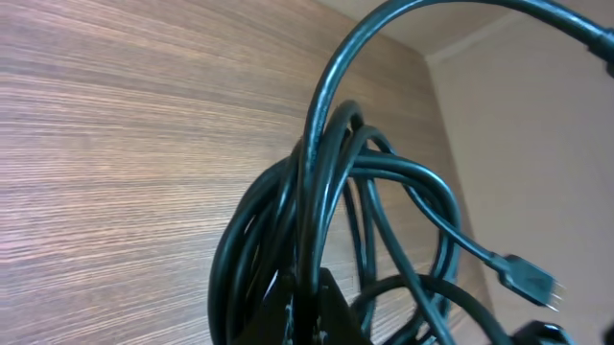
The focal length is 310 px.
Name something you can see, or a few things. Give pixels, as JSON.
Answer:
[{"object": "plug", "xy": [527, 281]}]

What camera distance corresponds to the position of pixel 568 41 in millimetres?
637

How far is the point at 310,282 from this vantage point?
0.262ft

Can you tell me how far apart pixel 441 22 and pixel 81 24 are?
0.70 m

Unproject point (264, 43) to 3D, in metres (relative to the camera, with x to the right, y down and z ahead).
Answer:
(-0.063, -0.190, 0.454)

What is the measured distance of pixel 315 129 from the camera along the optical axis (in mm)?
90

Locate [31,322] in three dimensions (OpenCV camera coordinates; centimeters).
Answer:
(-20.2, 10.9, 22.5)

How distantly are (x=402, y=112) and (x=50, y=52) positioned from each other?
59.7 cm

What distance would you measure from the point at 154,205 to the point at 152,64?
154 millimetres

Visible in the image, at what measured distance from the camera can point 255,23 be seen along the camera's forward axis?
0.45 meters

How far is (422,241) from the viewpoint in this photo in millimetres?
602

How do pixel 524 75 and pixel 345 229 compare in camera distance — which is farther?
pixel 524 75

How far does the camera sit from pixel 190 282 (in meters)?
0.30

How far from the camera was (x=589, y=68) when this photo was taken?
61.4 cm

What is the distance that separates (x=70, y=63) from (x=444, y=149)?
2.462 ft

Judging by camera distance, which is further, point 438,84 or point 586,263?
point 438,84

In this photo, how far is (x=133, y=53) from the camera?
0.33m

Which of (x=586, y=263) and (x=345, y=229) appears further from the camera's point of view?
(x=586, y=263)
